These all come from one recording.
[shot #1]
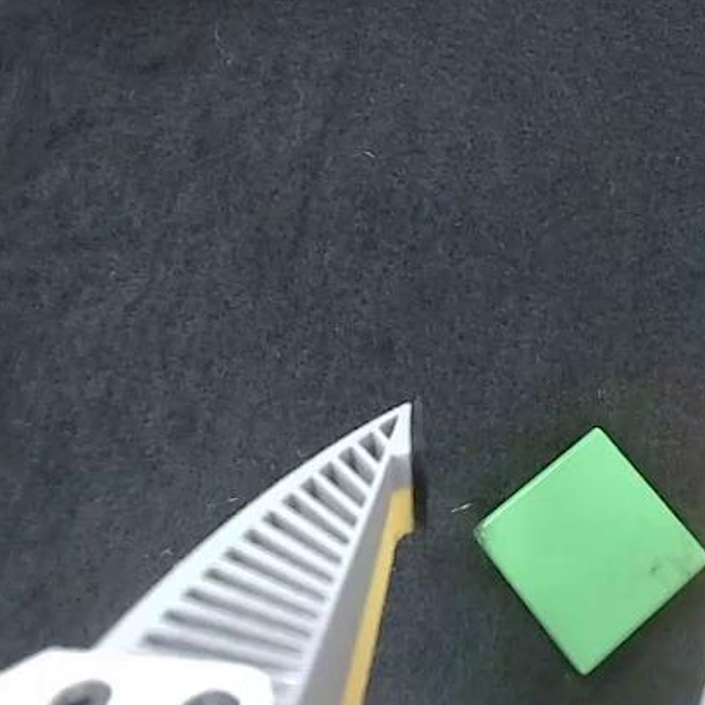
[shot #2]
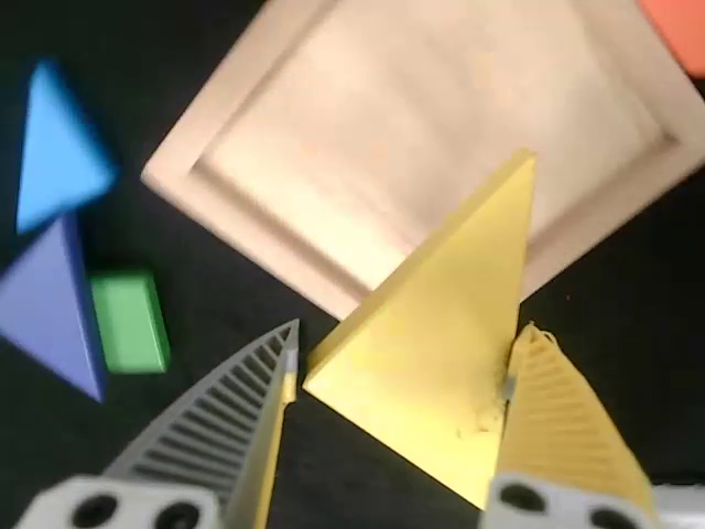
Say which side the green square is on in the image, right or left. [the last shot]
Left
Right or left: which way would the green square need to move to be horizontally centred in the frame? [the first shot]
Left
